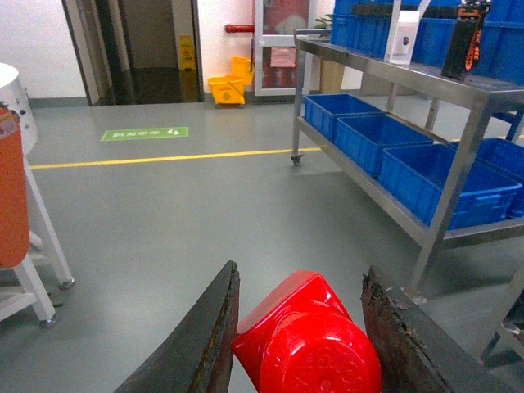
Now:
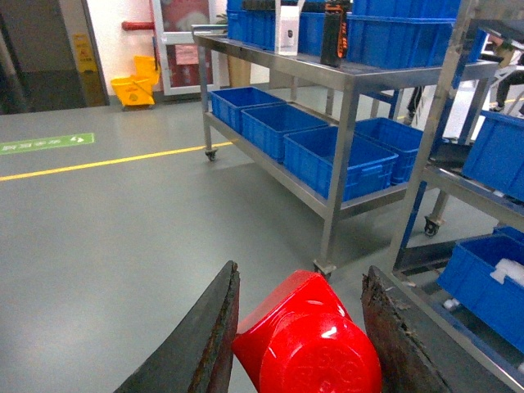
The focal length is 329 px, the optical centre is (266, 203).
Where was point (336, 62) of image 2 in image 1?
[461, 75]
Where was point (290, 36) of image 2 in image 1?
[405, 43]
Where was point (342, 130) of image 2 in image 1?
[463, 152]
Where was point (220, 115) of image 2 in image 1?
[312, 120]
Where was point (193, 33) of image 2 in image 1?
[295, 36]
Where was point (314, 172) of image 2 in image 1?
[415, 193]
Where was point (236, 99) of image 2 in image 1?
[331, 106]
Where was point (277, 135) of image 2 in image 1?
[375, 148]
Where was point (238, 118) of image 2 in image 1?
[332, 125]
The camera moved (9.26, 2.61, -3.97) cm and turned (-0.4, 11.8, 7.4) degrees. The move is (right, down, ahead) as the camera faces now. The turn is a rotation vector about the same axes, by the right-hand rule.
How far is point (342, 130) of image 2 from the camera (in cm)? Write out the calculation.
Match in image 1: (463, 152)
Lens distortion: small
With the camera's turn undone = (463, 152) rotated by (0.4, -11.8, -7.4) degrees = (373, 136)
Disparity in x = 373 - 342 = 31 px
Pixels from centre = 373 - 266 = 107 px
Depth = (focal length · move right - pixels from centre · move ahead) / disparity = (329 · 9.26 - 107 · (-3.97)) / 31 = (3046.54 - (-424.79)) / 31 = 3471.33 / 31 = 112.0 cm
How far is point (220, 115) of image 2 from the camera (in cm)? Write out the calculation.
Match in image 1: (312, 120)
Lens distortion: small
With the camera's turn undone = (312, 120) rotated by (0.4, -11.8, -7.4) degrees = (233, 117)
Disparity in x = 233 - 220 = 13 px
Pixels from centre = 233 - 266 = -33 px
Depth = (focal length · move right - pixels from centre · move ahead) / disparity = (329 · 9.26 - (-33) · (-3.97)) / 13 = (3046.54 - 131.01) / 13 = 2915.53 / 13 = 224.3 cm
